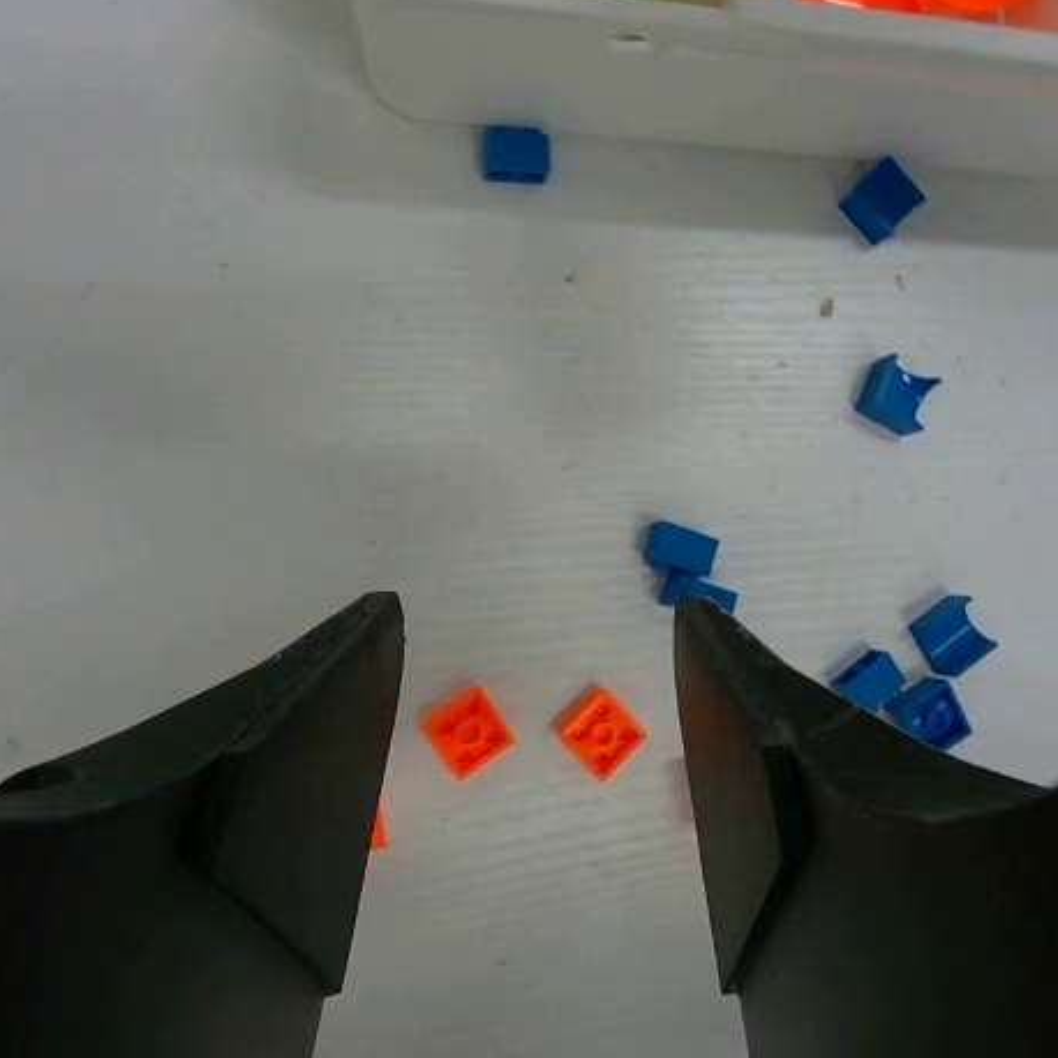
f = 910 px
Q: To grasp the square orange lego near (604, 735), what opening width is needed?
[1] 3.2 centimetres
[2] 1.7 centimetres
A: 2
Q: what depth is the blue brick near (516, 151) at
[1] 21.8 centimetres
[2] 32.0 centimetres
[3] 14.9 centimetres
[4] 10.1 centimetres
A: 1
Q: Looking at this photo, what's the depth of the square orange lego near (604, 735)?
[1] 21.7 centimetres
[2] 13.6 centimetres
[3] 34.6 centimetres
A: 1
